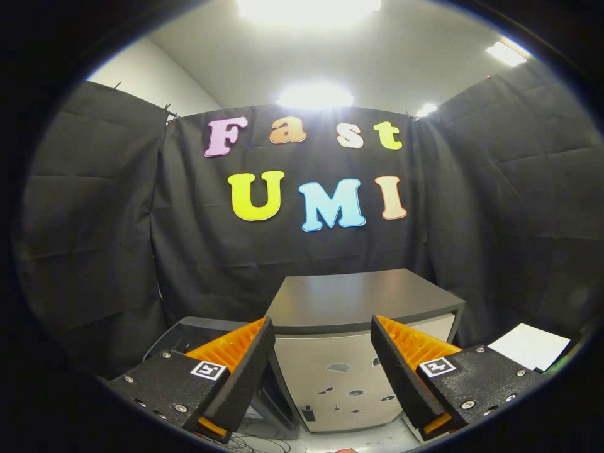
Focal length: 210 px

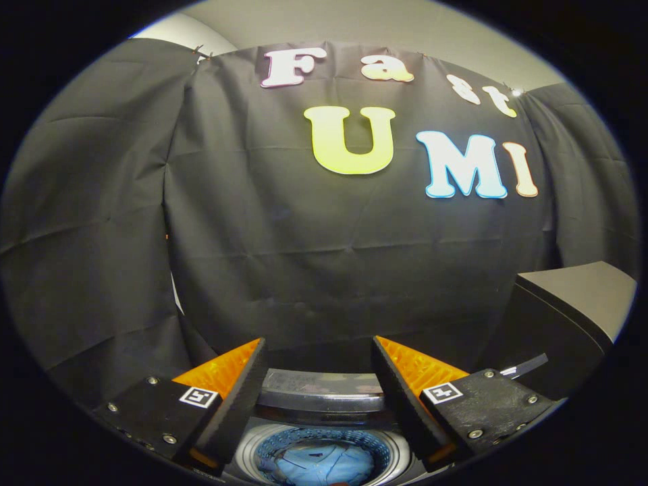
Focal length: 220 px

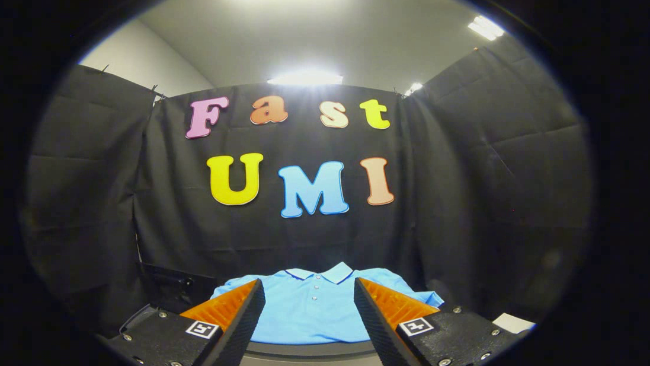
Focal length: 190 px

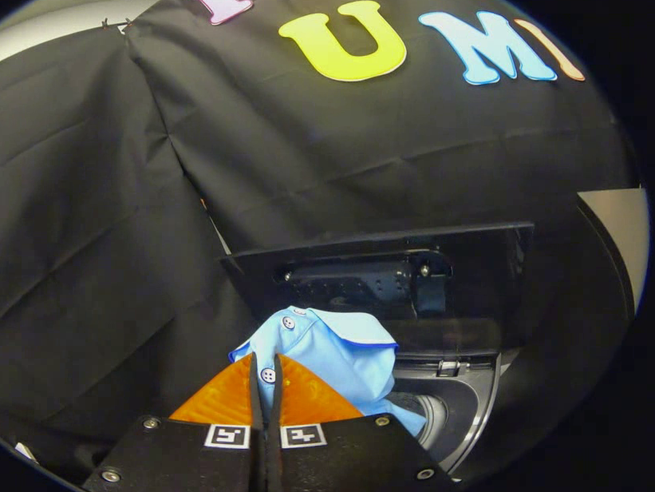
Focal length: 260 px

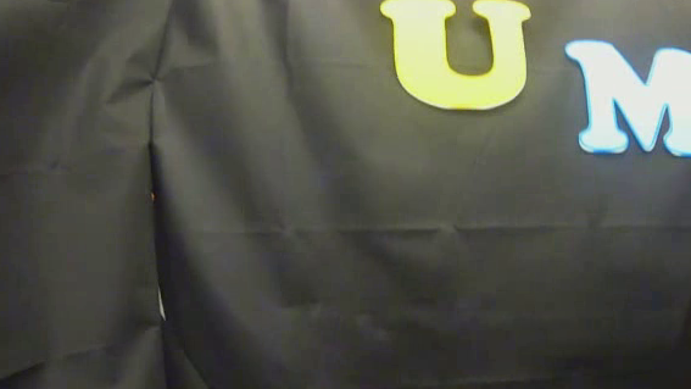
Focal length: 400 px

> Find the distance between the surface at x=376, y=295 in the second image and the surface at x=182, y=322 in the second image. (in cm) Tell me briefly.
Around 66.9 centimetres, point to point.
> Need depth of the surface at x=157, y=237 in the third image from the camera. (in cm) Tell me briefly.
I'd say 69.6 centimetres.
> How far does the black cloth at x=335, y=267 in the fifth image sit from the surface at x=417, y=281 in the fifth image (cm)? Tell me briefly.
16.7 centimetres or so.
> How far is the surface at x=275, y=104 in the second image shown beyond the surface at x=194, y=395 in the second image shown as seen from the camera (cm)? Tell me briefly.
Roughly 58.1 centimetres farther from the camera.
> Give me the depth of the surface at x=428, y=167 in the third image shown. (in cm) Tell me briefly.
About 94.8 centimetres.
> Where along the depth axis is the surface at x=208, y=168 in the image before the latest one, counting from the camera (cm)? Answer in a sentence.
The camera is 66.3 centimetres from the surface at x=208, y=168 in the image before the latest one.
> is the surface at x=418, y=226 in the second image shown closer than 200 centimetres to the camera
yes
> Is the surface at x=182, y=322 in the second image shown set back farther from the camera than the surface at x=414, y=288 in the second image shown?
no
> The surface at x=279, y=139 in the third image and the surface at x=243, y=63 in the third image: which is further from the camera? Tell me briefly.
The surface at x=243, y=63 in the third image, by depth.
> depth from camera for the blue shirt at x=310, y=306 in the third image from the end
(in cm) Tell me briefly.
Around 26.7 centimetres.
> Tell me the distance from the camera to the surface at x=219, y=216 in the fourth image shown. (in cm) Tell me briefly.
Roughly 72.4 centimetres from the viewpoint.
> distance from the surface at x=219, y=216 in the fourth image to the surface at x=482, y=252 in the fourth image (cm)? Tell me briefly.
Looks like 69.9 centimetres.
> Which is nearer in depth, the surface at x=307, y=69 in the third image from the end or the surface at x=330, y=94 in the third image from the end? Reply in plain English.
Should be the surface at x=330, y=94 in the third image from the end.
